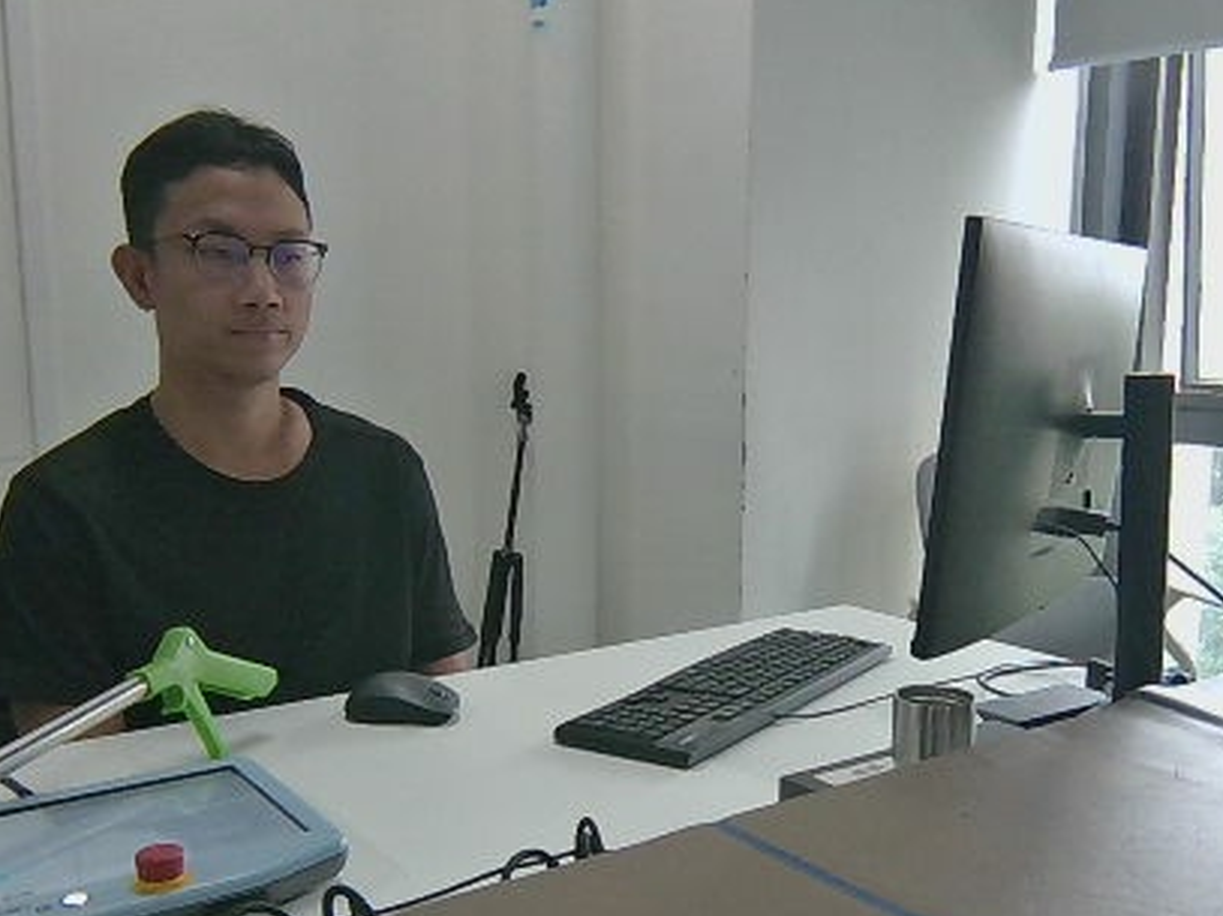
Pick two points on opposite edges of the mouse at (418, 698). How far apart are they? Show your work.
True size ≈ 9.9 cm
Opposite edges: (350, 695), (458, 700)
Apparent size = √((458 − 350)² + (700 − 695)²) = 108 px
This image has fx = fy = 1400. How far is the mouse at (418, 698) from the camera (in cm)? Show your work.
Distance = focal length × true size ÷ apparent size = 1400 × 9.9 ÷ 108 = 128.3 cm
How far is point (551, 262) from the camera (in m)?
2.636
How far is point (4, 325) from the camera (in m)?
2.282
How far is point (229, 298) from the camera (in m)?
1.339
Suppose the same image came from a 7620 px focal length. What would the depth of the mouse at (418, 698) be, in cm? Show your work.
Distance = focal length × true size ÷ apparent size = 7620 × 9.9 ÷ 108 = 698.5 cm
